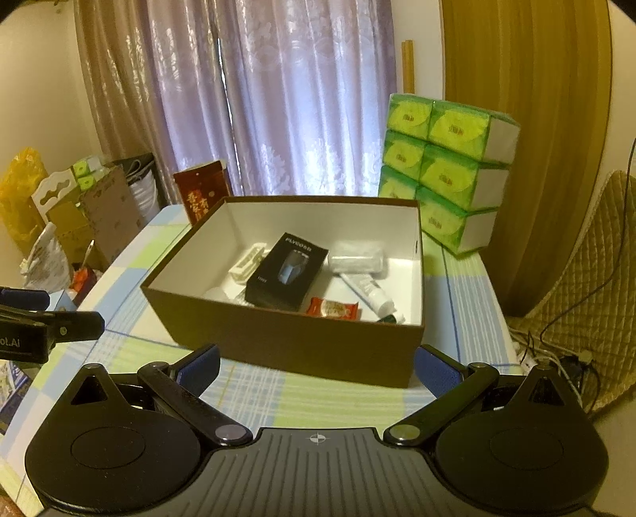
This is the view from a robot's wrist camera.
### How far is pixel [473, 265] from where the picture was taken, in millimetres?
480

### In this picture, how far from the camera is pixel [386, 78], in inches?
44.8

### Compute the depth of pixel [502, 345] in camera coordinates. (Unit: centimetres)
35.0

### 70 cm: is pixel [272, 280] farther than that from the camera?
No.

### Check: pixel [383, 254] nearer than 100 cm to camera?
Yes.

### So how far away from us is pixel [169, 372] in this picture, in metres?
0.089

